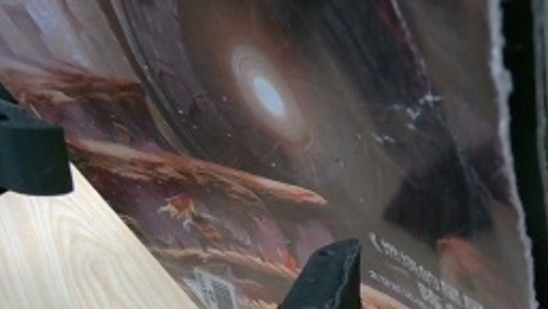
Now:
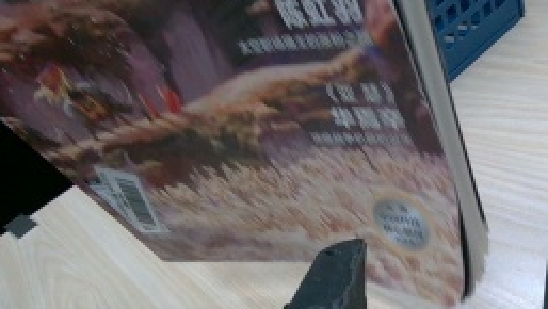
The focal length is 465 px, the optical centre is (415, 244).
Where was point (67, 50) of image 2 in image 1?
moved
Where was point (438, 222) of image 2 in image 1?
moved
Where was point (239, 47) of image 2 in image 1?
moved
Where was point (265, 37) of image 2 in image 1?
moved
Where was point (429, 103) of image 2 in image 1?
moved
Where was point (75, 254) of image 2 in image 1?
[92, 216]
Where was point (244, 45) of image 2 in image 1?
moved
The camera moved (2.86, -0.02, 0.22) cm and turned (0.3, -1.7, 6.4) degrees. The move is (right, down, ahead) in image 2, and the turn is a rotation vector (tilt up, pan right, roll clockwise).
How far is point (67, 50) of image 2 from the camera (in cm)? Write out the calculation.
Match in image 1: it moved, so can't triangulate
Depth by eye ≈ 17.0 cm
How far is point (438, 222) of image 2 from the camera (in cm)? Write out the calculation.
Match in image 1: it moved, so can't triangulate
Depth by eye ≈ 17.4 cm
